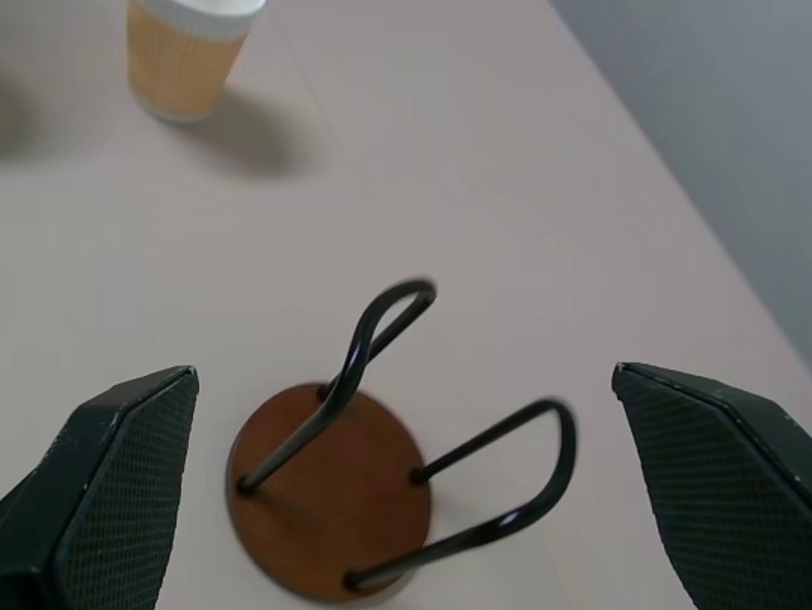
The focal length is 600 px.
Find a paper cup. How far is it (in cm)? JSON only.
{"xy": [193, 8], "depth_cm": 29.4}
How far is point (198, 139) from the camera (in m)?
0.347
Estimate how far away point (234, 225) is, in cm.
33.0
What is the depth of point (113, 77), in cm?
33.9
